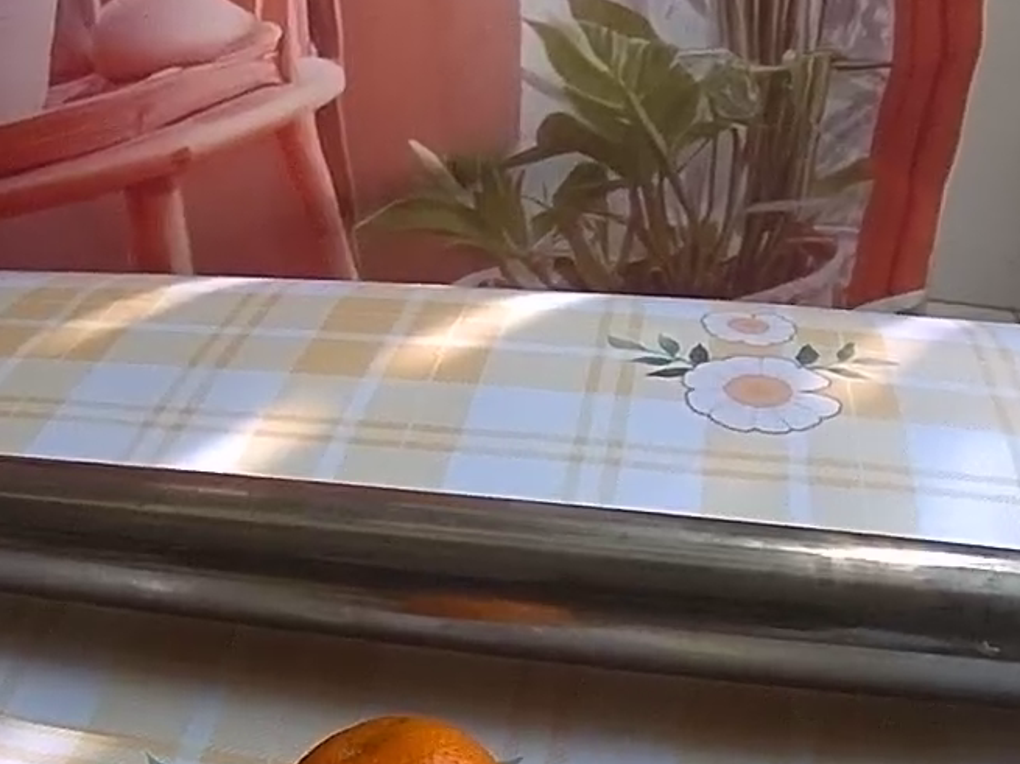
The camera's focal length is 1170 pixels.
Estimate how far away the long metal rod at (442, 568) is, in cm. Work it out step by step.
True size ≈ 2.6 cm
Edges: (435, 643), (450, 496)
Size in the image = √((450 - 435)² + (643 - 496)²) = 148 px
Depth = focal length · true size / size in the image = 1170 · 2.6 / 148 = 20.6 cm
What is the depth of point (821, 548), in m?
0.186
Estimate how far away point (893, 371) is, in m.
0.283
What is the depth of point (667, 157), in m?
0.717
